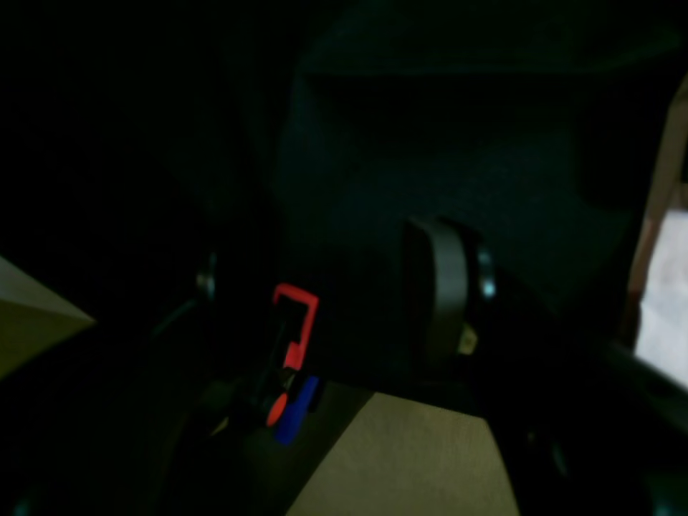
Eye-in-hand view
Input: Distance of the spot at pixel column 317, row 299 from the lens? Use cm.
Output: 24.1 cm.
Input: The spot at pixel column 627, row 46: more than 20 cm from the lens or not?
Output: No.
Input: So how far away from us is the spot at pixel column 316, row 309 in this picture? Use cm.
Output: 24.5 cm.
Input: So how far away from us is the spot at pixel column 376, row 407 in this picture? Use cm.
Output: 118.0 cm.
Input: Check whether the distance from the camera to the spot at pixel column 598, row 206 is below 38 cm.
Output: Yes.
